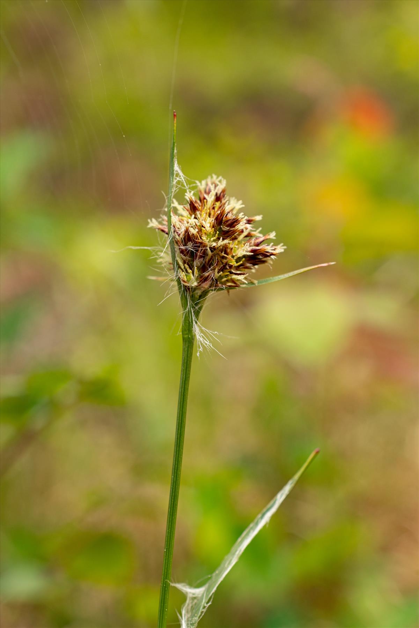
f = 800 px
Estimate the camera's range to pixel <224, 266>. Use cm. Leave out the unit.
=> 10
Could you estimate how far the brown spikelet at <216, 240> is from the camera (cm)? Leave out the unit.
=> 10
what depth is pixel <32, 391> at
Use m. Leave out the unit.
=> 0.14
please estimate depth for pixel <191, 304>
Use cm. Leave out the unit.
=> 10
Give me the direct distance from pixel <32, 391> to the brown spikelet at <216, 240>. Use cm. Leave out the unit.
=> 5
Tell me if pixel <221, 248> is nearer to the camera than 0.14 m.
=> yes
